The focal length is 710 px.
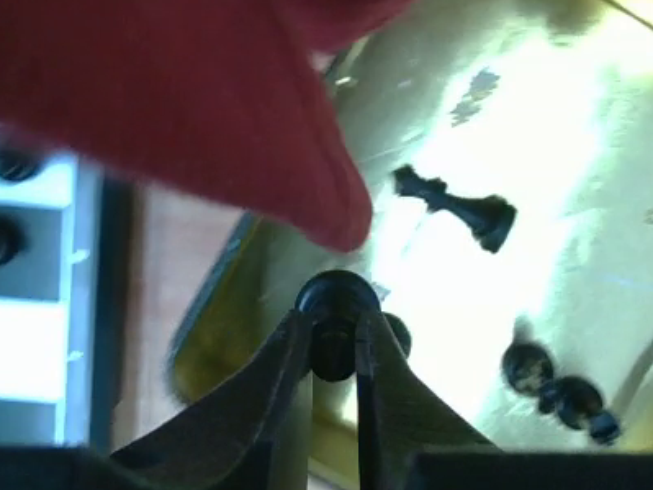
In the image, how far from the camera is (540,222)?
0.235 m

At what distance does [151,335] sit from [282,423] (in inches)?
6.67

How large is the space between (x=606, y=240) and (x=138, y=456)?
198mm

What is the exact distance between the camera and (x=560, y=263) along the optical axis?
23.6 centimetres

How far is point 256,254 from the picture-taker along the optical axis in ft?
0.755

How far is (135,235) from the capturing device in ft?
0.795

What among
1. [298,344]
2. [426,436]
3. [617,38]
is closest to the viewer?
[426,436]

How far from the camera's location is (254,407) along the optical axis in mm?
92

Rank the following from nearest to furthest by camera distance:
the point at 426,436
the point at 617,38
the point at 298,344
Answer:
the point at 426,436 → the point at 298,344 → the point at 617,38

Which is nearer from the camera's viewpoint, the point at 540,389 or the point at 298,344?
the point at 298,344

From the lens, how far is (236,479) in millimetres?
63

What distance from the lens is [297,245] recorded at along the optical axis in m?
0.236

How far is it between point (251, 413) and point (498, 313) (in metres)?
0.164

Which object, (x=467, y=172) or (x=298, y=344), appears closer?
(x=298, y=344)

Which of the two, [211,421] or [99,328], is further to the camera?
[99,328]

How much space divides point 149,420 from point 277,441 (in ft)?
0.599

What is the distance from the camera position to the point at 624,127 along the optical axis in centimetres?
23.0

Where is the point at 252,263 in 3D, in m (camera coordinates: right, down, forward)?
(-0.024, 0.006, 0.231)

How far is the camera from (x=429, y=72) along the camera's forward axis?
229mm

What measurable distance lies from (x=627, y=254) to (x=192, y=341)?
0.481 feet

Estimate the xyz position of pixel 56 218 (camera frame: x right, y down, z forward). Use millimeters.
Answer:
(-84, -8, 226)

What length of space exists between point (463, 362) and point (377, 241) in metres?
0.052

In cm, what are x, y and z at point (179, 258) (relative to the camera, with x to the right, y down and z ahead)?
(-5.0, 0.4, 24.3)
